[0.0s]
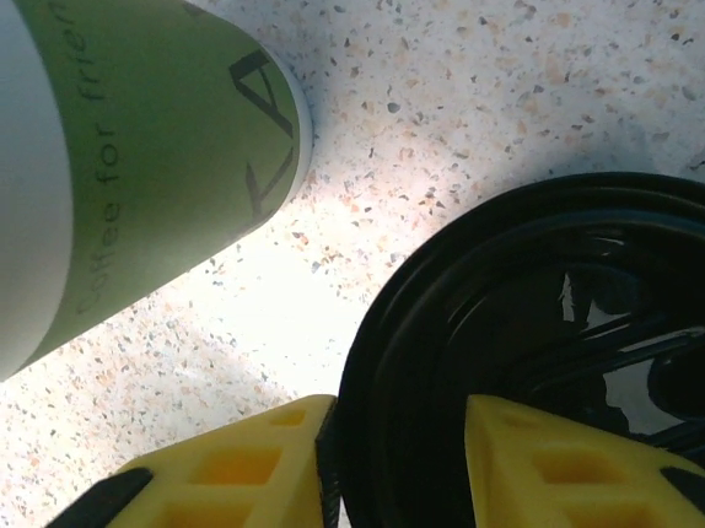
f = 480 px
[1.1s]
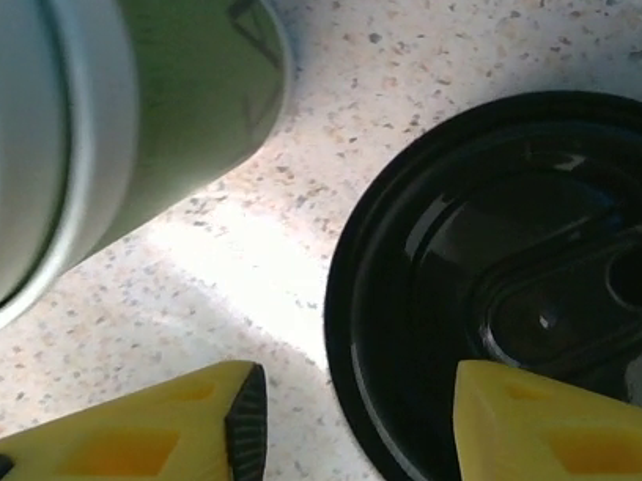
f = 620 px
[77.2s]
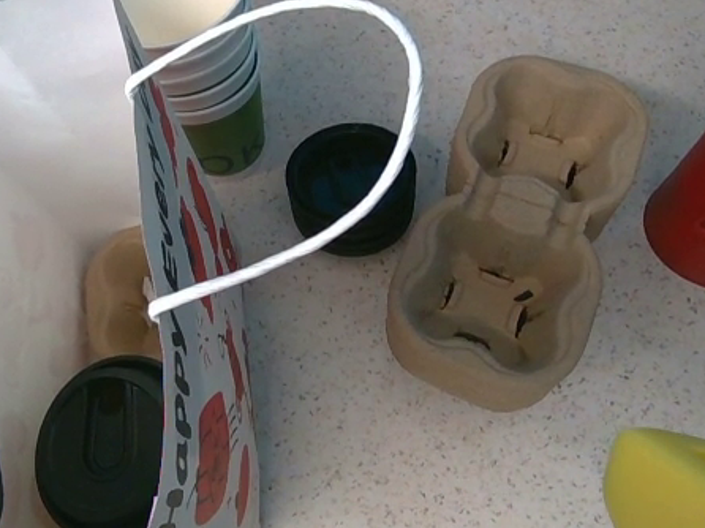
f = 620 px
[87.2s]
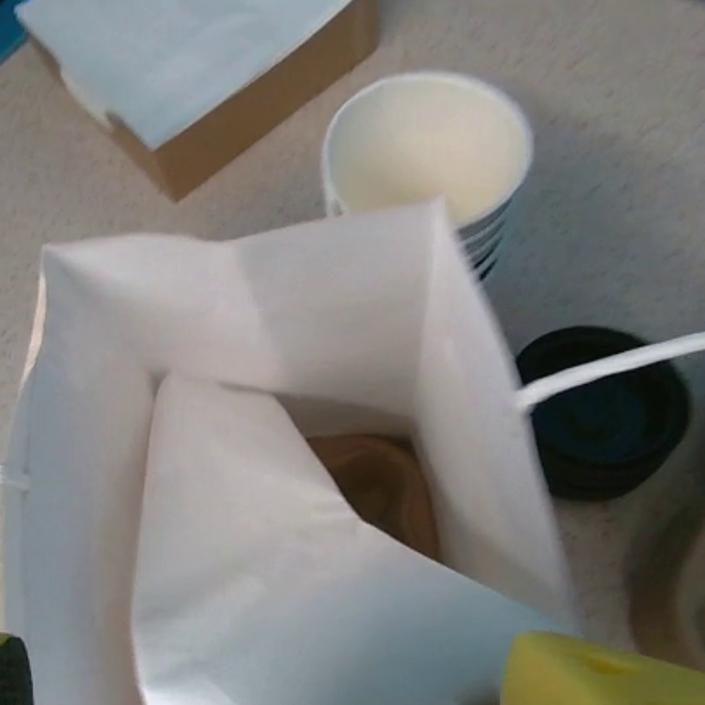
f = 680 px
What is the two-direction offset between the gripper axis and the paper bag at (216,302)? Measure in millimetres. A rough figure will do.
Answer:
Move 14 millimeters to the left and 5 millimeters up.
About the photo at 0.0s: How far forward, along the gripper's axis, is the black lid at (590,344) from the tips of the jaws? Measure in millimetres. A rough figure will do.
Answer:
Roughly 22 millimeters ahead of the tips.
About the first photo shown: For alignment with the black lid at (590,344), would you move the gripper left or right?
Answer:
Right, judging by the image.
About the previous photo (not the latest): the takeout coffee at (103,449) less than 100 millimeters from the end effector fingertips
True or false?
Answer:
false
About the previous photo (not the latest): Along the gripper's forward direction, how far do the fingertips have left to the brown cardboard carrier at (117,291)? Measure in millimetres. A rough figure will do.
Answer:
296 millimeters ahead.
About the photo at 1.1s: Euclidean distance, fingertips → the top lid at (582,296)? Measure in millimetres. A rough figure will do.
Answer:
My estimate: 50 millimeters.
